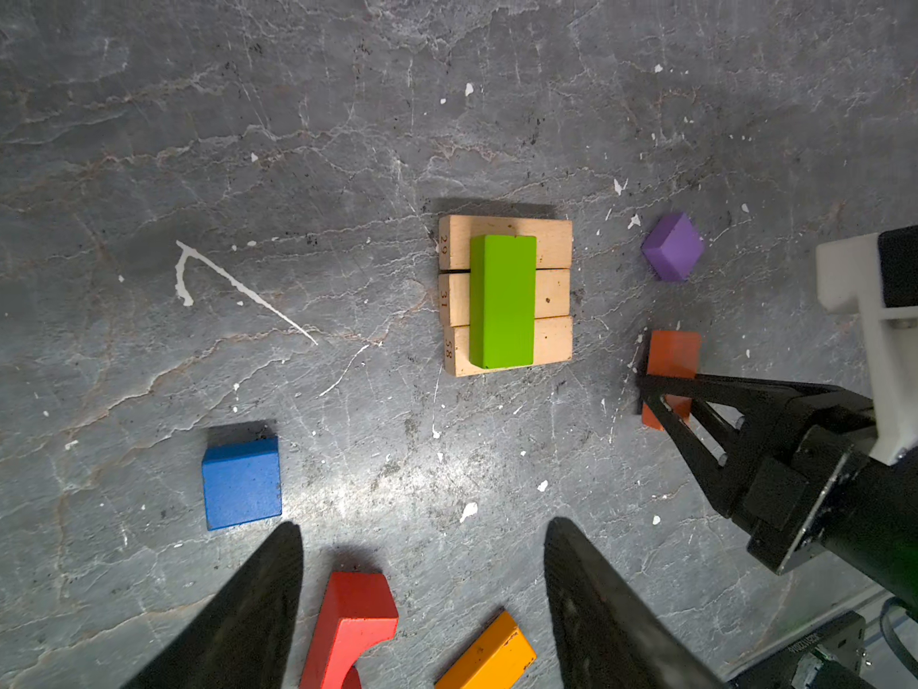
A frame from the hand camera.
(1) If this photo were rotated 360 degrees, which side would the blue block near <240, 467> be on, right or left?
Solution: Left.
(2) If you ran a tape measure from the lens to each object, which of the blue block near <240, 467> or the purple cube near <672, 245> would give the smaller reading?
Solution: The blue block.
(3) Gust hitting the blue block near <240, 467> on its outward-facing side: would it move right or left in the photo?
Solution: Right.
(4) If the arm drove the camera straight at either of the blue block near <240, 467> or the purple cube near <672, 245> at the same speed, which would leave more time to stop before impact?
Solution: The purple cube.
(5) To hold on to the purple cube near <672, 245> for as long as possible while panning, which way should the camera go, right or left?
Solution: Right.
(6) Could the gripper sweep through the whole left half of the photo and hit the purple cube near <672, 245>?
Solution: No.
